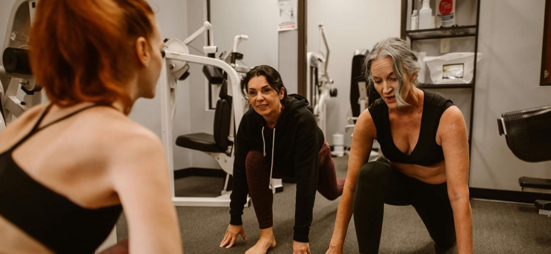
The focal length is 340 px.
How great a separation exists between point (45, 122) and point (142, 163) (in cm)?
15

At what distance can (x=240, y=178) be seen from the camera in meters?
1.55

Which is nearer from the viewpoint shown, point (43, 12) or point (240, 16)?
point (43, 12)

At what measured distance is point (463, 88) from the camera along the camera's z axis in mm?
2369

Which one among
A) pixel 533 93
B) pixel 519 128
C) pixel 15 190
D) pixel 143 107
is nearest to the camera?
pixel 15 190

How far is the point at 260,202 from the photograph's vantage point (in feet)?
5.01

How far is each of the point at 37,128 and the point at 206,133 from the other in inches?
103

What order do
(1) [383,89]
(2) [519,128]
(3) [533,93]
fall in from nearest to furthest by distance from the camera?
(1) [383,89] → (2) [519,128] → (3) [533,93]

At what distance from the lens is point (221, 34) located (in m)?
3.12

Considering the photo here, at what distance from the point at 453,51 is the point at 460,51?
5cm

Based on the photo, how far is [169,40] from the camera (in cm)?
223

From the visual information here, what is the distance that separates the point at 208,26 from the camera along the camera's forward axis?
2.35 metres

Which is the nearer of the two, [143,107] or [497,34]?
[497,34]

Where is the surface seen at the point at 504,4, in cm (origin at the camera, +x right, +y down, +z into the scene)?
(145, -78, 214)

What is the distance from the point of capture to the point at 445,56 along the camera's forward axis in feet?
7.55

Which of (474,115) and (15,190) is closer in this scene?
(15,190)

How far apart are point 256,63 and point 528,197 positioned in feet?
7.42

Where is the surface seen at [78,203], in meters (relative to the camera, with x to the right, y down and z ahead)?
(-0.23, 0.09, 0.40)

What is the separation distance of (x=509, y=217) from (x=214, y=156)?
6.06ft

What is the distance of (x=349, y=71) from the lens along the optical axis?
177 inches

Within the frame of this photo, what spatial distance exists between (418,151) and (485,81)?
1.42 metres

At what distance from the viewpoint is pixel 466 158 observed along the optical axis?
108 cm

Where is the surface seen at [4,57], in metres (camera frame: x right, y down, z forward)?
(-1.08, -0.28, 1.34)
